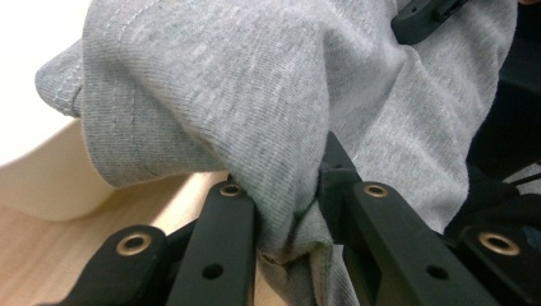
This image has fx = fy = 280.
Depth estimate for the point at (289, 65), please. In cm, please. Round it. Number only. 9
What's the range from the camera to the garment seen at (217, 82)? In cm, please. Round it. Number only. 8
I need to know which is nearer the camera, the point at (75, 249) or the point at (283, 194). point at (283, 194)
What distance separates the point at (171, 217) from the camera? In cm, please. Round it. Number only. 21
